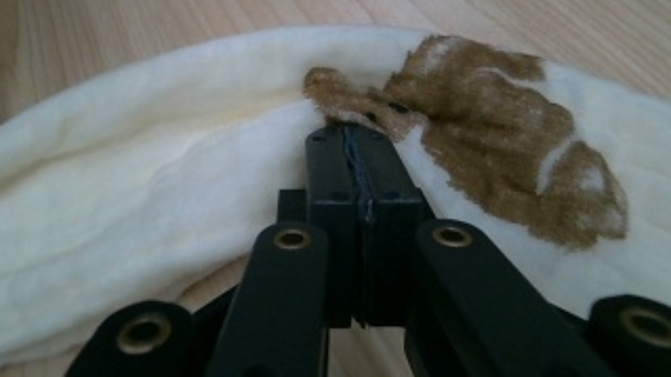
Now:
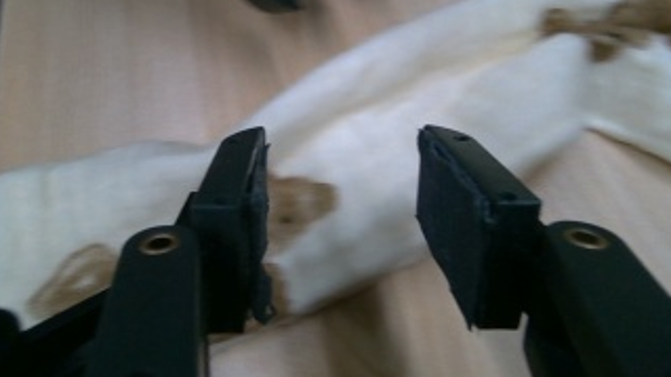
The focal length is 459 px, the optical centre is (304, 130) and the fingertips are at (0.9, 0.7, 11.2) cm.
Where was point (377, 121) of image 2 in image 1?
[82, 175]
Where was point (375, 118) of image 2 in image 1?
[81, 172]
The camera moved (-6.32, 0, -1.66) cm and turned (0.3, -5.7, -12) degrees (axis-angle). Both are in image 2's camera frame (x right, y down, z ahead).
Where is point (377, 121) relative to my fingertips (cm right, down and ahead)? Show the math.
In image 1: (82, 175)
Lens distortion: small
Without the rotation = (82, 175) rotated by (-0.3, 5.7, 12) degrees = (131, 135)
Shift in x = 131 − 377 = -246 px
Pixels from centre = 131 − 304 = -173 px
Depth = (focal length × move right − pixels from centre × move ahead) ÷ shift = (459 × (-6.32) − (-173) × (-1.66)) ÷ (-246) = (-2900.88 − 287.18) ÷ (-246) = -3188.06 ÷ (-246) = 13.0 cm
Right of the camera = (x − centre x) × depth ÷ focal length = (377 − 304) × 13.0 ÷ 459 = 2.1 cm
Down from the camera = (y − centre y) × depth ÷ focal length = (121 − 130) × 13.0 ÷ 459 = -0.3 cm
Offset = (right, down, depth) − fingertips = (2.1, -0.3, 13.0) − (0.9, 0.7, 11.2) = (1.2, -1.0, 1.8) cm
If I closed now, would that point be between the fingertips? no
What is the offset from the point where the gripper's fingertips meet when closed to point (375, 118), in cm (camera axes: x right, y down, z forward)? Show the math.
In image 1: (81, 172)
Lens distortion: small
Without the rotation = (81, 172) rotated by (-0.3, 5.7, 12) degrees = (131, 132)
Shift in x = 131 − 375 = -244 px
Pixels from centre = 131 − 304 = -173 px
Depth = (focal length × move right − pixels from centre × move ahead) ÷ shift = (459 × (-6.32) − (-173) × (-1.66)) ÷ (-244) = (-2900.88 − 287.18) ÷ (-244) = -3188.06 ÷ (-244) = 13.1 cm
Right of the camera = (x − centre x) × depth ÷ focal length = (375 − 304) × 13.1 ÷ 459 = 2.0 cm
Down from the camera = (y − centre y) × depth ÷ focal length = (118 − 130) × 13.1 ÷ 459 = -0.3 cm
Offset = (right, down, depth) − fingertips = (2.0, -0.3, 13.1) − (0.9, 0.7, 11.2) = (1.1, -1.0, 1.9) cm
If I closed now, would that point be between the fingertips? no
